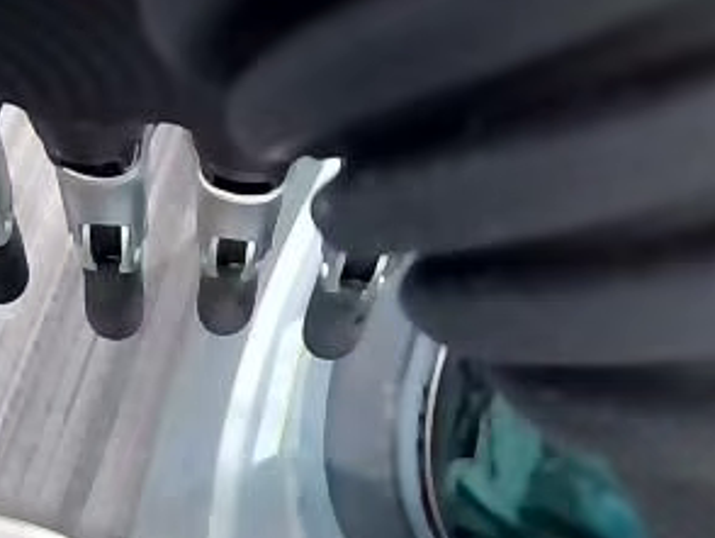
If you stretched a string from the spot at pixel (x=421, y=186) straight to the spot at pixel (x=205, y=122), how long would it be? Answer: Roughly 4.7 centimetres.
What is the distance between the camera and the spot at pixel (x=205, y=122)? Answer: Roughly 10.7 centimetres.
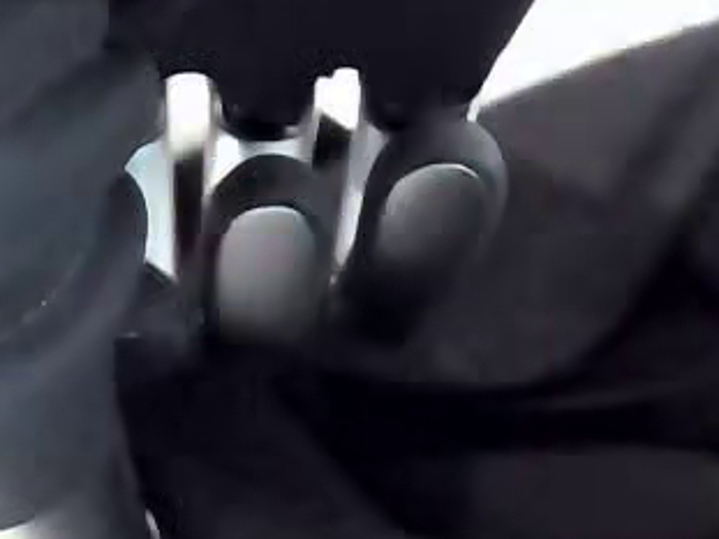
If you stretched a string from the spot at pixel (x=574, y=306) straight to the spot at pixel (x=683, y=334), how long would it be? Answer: Roughly 1.8 centimetres.
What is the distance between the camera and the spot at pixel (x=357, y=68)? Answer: Roughly 7.9 centimetres.
